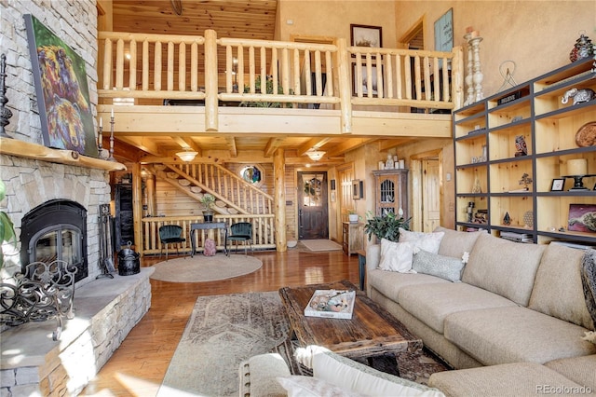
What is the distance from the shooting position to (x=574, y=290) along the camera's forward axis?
77.2 inches

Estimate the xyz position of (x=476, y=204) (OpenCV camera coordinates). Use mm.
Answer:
(2445, 83, 4289)

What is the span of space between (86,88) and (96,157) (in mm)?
710

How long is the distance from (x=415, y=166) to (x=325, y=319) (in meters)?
4.47

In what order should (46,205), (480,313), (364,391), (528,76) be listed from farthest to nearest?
(528,76) > (46,205) > (480,313) > (364,391)

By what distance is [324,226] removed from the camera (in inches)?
368

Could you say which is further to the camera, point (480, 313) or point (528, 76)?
point (528, 76)

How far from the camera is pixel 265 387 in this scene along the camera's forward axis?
1.10 m

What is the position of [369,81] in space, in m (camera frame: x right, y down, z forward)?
(0.96, -1.58, 4.23)

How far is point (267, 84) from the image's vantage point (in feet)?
14.2

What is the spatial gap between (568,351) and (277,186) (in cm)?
606

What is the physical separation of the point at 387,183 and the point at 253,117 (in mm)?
3306

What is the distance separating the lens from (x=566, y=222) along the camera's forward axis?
3100 millimetres

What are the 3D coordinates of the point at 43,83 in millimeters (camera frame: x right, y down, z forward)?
(-2004, -905, 2461)

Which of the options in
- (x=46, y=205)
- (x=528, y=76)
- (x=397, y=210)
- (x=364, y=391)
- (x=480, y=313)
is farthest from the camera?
(x=397, y=210)

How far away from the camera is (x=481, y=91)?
4.05m

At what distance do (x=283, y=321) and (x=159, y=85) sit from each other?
3.03m

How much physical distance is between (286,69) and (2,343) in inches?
142

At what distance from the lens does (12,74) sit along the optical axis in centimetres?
225

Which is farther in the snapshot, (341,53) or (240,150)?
(240,150)

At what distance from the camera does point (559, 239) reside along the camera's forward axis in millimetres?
3100

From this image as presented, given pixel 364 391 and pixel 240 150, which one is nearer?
pixel 364 391

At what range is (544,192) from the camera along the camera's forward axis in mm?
3064
